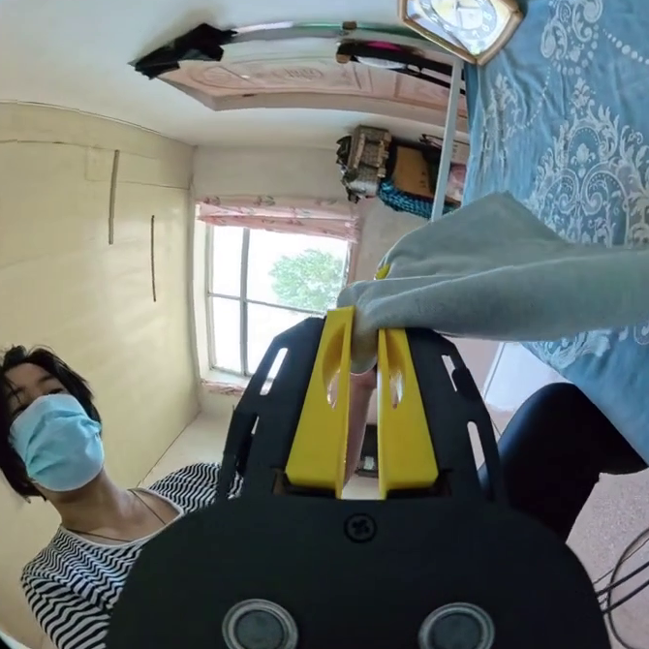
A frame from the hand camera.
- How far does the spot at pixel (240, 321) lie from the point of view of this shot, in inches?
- Approximately 232.6 inches
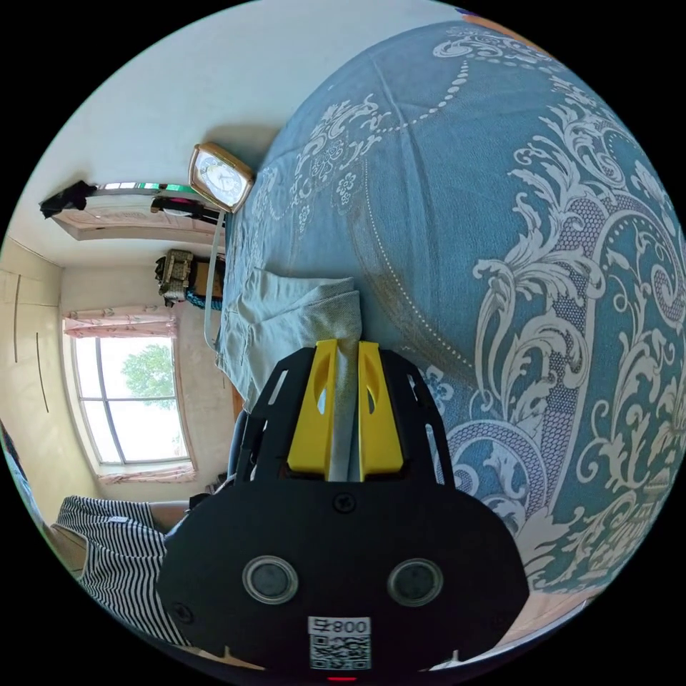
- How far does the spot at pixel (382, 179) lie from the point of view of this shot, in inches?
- Approximately 10.3 inches
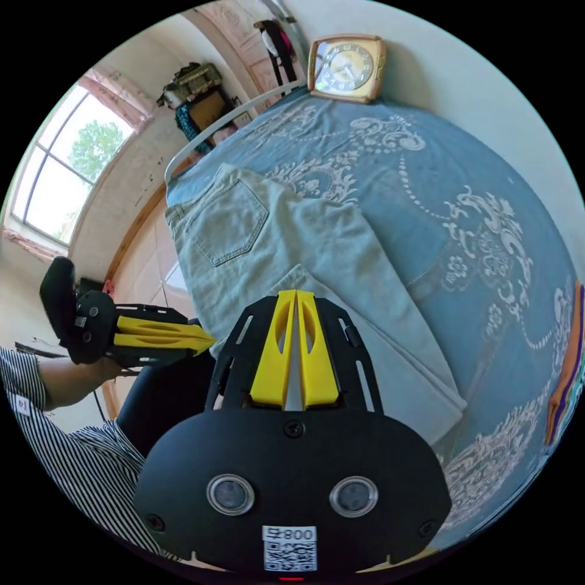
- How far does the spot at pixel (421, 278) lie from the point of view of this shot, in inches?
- Approximately 14.0 inches
